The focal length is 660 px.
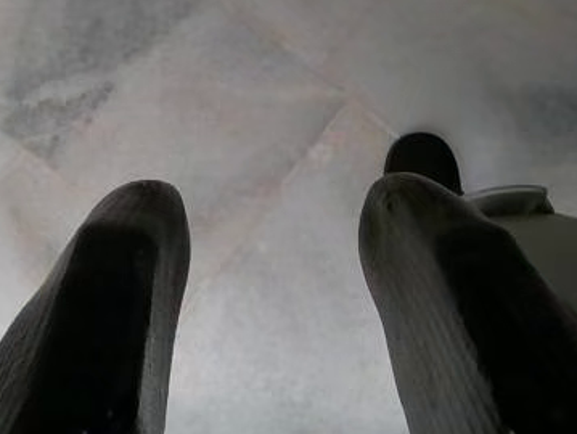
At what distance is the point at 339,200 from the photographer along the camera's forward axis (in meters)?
0.66

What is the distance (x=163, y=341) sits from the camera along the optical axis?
0.07 metres

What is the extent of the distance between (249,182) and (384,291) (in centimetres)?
57.8

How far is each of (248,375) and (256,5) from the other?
38.5 cm

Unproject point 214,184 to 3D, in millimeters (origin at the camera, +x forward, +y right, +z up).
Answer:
(676, -79, 35)

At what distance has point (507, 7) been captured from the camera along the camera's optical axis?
2.048 ft

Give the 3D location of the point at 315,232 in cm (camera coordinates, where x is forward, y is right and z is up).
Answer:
(66.9, 2.6, -1.5)

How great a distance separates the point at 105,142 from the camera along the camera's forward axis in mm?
683

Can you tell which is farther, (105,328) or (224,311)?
(224,311)

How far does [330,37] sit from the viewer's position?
2.109 ft

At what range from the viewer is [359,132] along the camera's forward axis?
653 mm

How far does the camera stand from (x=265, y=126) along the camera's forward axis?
66.2 centimetres

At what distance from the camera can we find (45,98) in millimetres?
685

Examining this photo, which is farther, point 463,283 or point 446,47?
point 446,47

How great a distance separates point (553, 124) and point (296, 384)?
36.4 centimetres

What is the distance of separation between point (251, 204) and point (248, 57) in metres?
0.15

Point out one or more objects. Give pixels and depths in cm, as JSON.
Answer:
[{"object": "floor", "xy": [108, 44], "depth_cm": 66.8}]
